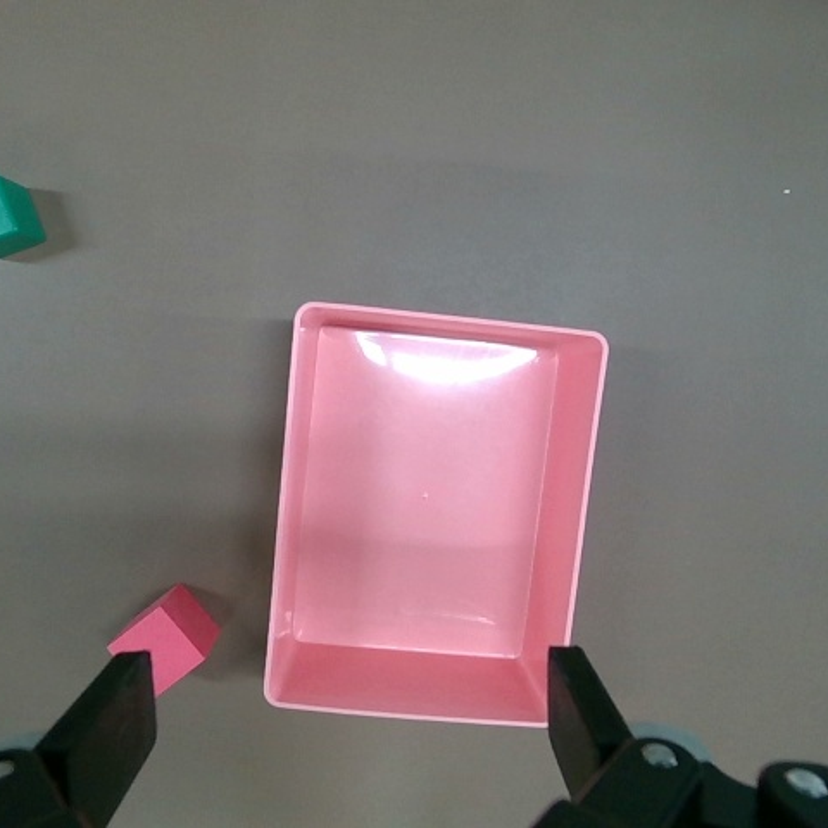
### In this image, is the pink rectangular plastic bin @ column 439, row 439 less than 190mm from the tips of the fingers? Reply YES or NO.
NO

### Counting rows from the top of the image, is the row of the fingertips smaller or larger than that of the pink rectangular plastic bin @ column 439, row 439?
larger

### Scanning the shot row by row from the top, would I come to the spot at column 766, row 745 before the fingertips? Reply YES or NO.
NO

